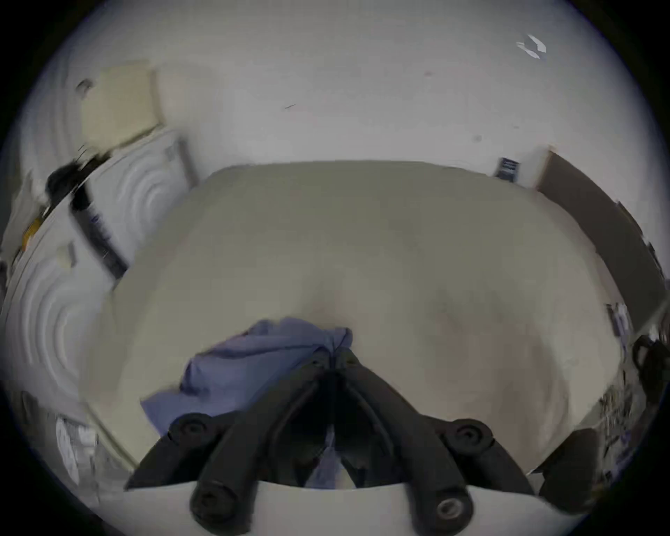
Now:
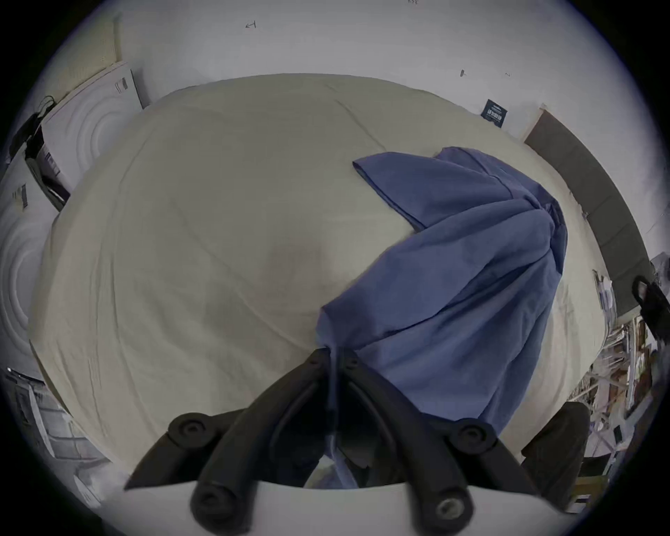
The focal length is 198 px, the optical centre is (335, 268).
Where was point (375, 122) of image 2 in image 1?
[409, 254]
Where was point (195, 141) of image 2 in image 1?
[286, 279]
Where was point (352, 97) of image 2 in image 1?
[389, 218]
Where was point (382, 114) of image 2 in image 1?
[413, 240]
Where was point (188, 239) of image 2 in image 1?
hidden
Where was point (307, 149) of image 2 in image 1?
[369, 298]
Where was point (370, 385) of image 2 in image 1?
on the gripper
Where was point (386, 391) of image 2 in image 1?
on the gripper
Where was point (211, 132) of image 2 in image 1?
[296, 270]
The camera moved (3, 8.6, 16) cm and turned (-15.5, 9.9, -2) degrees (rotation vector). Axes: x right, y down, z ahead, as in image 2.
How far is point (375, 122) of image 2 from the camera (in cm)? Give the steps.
Match in image 1: (409, 254)
Lens distortion: too large to triangulate
Depth ~ 24.3 cm
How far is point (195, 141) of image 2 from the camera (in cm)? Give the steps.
Match in image 1: (286, 279)
Lens distortion: too large to triangulate
Depth ~ 18.1 cm
